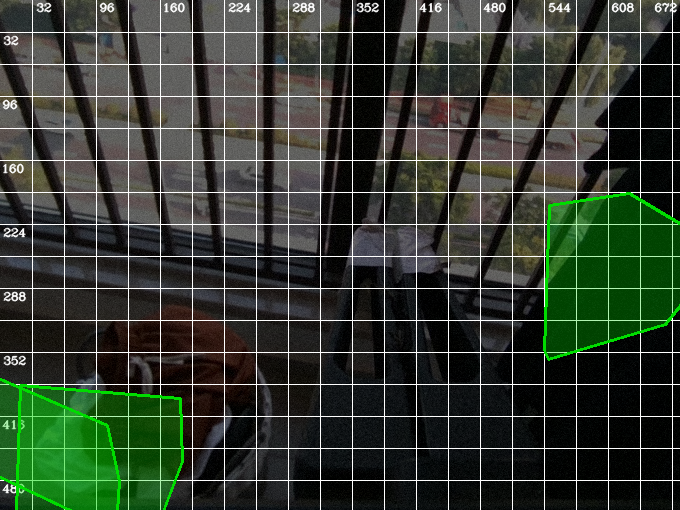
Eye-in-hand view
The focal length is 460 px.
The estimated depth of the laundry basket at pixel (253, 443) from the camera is 83.9 centimetres.
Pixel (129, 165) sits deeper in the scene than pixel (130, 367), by 29.5 centimetres.
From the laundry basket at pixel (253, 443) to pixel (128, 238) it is 69.0 centimetres.
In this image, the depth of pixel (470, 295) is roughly 117.2 centimetres.
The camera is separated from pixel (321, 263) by 111.9 centimetres.
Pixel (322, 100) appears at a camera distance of 91.3 centimetres.
